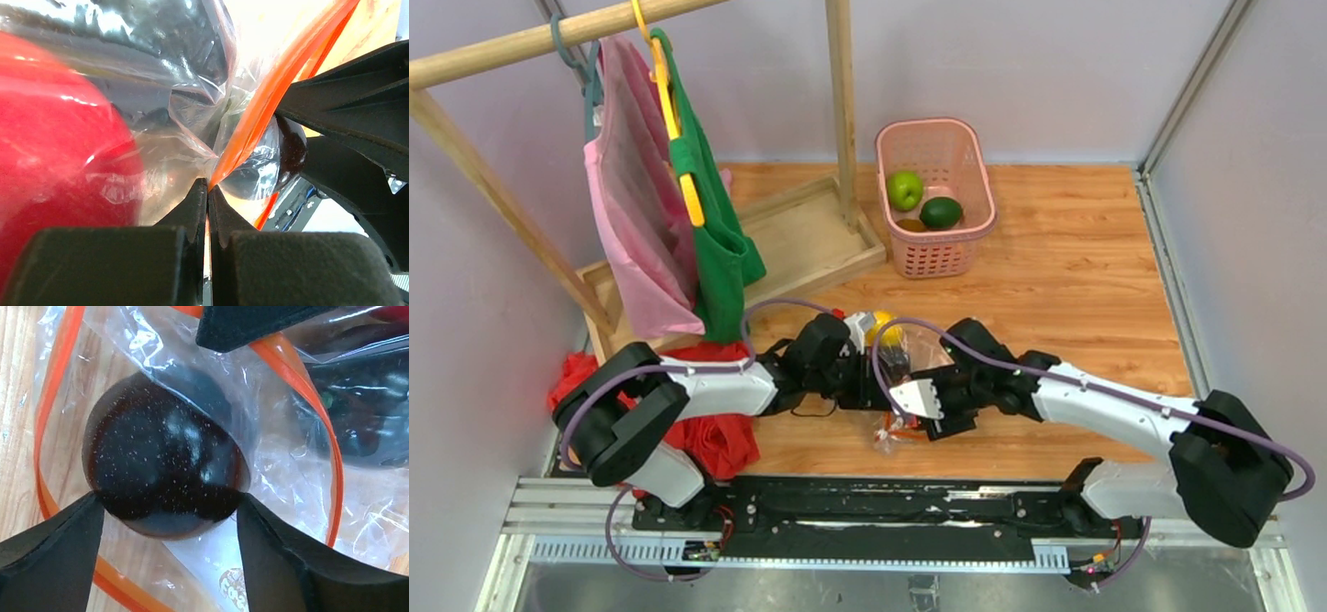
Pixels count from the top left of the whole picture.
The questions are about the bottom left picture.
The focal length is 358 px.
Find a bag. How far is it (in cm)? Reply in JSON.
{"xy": [298, 481], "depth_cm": 19.3}
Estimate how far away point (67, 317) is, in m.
0.145
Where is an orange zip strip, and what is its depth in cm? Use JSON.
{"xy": [52, 384], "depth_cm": 15.2}
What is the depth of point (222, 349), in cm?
12.9
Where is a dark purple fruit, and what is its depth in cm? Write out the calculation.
Location: (166, 454)
Edge pixels: (138, 373), (185, 534)
Span in the image = sqrt((185 - 138)**2 + (534 - 373)**2) = 168 px
Physical span ~ 6.3 cm
Depth = focal length * physical span / span in the image = 358 * 6.3 / 168 = 13.4 cm
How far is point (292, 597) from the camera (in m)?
0.073
